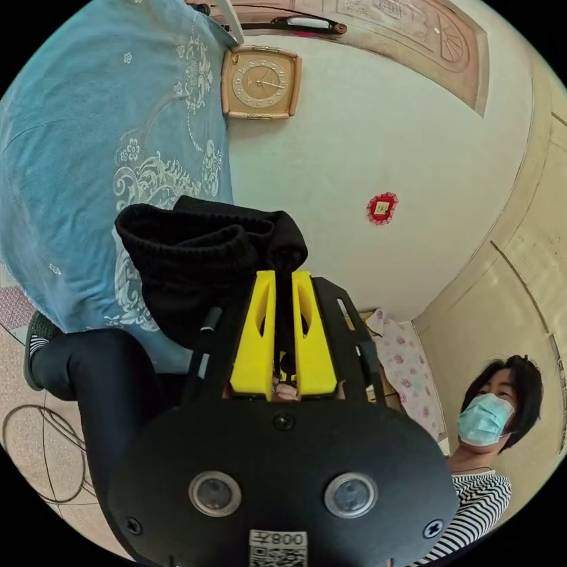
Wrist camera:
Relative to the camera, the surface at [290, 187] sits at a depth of 112.5 centimeters.
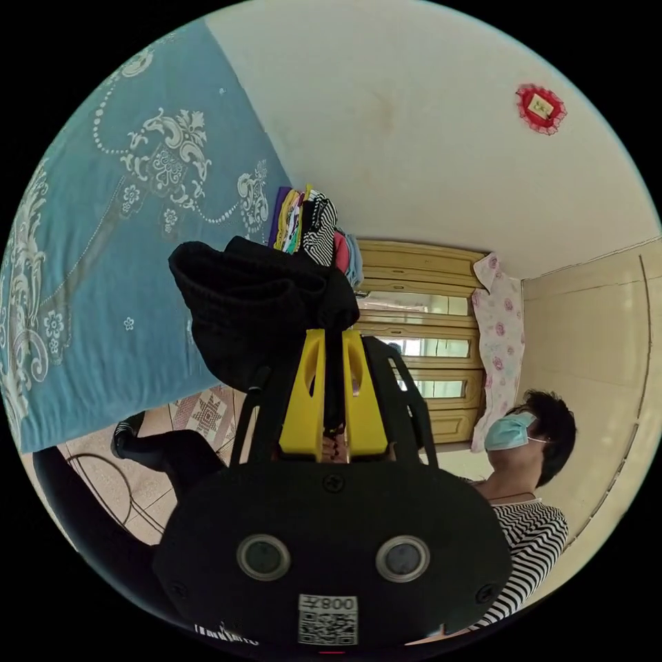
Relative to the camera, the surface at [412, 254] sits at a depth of 151.0 centimeters.
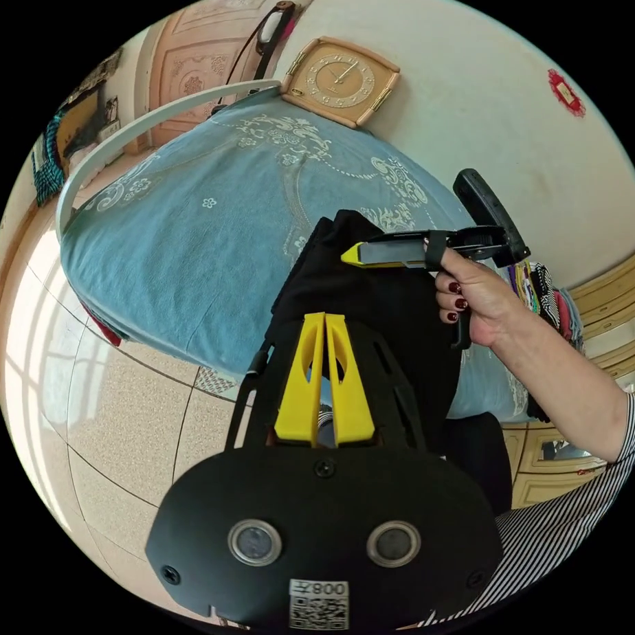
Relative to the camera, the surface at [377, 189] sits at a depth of 44.2 centimeters.
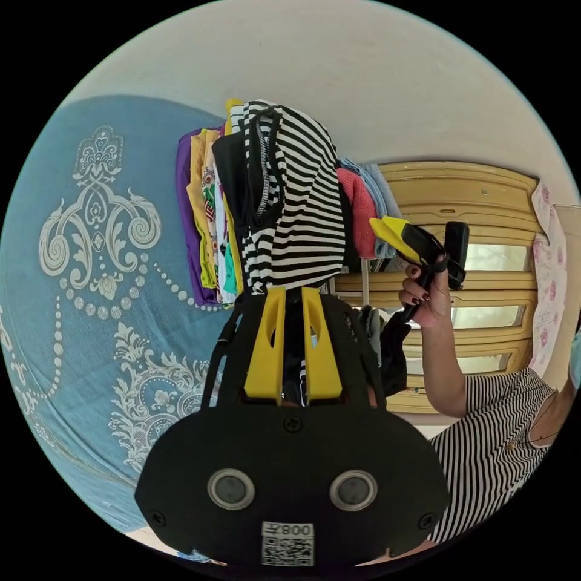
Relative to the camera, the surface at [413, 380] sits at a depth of 97.5 centimeters.
